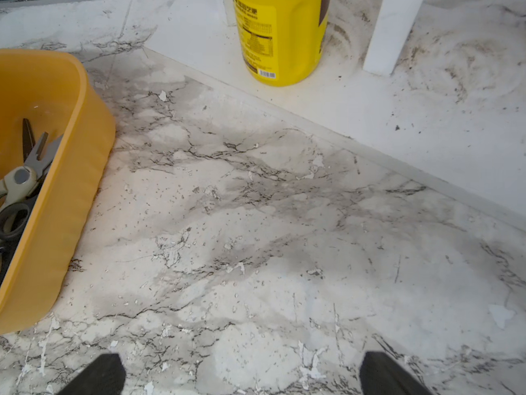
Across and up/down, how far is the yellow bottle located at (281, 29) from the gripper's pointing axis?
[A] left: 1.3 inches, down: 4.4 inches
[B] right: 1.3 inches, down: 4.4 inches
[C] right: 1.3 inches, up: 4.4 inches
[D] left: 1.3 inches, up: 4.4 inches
C
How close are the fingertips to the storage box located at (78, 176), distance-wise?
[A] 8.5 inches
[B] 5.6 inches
A
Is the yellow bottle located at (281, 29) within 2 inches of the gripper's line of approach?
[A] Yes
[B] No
B
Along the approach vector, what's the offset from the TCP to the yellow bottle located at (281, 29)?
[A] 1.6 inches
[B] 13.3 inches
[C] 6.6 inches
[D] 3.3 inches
C
